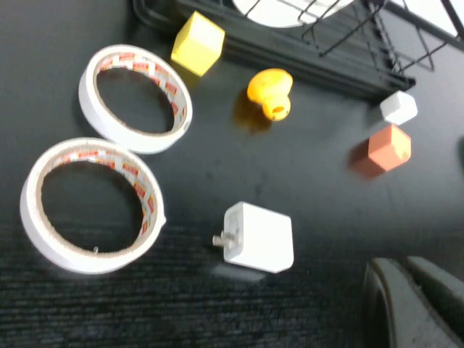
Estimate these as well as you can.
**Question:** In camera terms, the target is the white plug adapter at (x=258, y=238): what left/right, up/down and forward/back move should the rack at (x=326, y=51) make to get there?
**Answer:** left by 10.0 centimetres, down by 21.2 centimetres, back by 20.3 centimetres

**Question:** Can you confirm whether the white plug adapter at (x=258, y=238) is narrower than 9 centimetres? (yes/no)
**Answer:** yes

